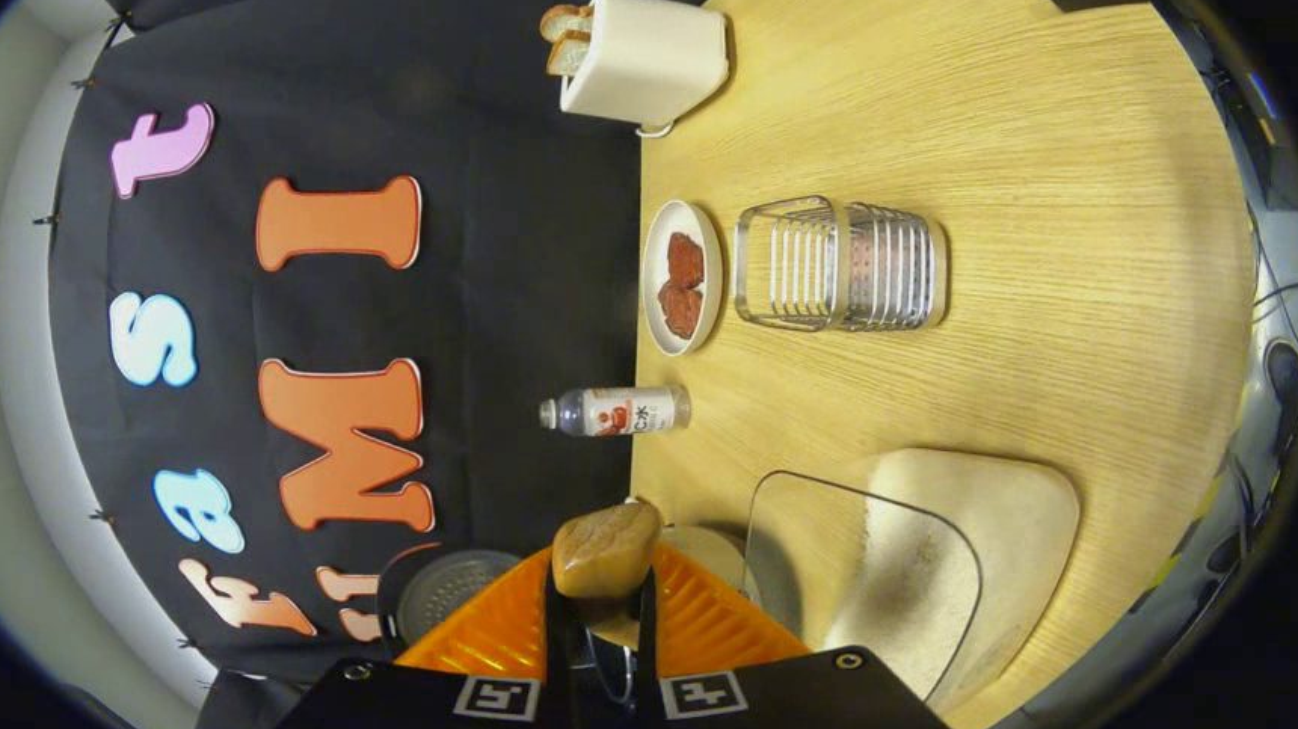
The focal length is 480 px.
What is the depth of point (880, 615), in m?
0.235
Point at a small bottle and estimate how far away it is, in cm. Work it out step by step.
Location: (593, 412)
Edges: (539, 413), (690, 410)
Apparent size = √((690 − 539)² + (413 − 410)²) = 151 px
Actual size ≈ 19.2 cm
Distance = focal length × actual size ÷ apparent size = 480 × 19.2 ÷ 151 = 61.0 cm
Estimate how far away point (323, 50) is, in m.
0.621
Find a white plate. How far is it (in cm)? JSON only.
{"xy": [654, 276], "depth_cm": 68.7}
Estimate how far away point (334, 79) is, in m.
0.641
